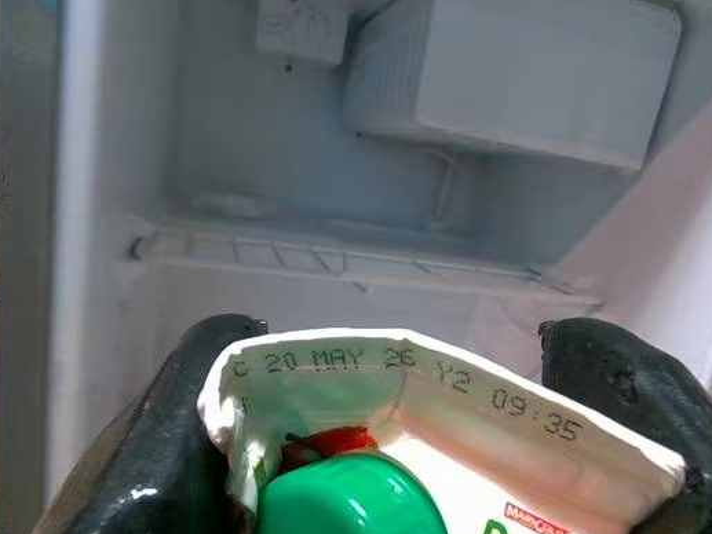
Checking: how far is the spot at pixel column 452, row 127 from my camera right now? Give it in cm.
Its depth is about 36.9 centimetres.
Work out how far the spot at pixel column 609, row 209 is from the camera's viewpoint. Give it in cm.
Roughly 43.4 centimetres from the viewpoint.
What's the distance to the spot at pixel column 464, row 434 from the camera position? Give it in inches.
The depth is 2.7 inches.
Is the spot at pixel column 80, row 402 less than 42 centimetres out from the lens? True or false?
true
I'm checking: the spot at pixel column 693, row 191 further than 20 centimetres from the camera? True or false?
true
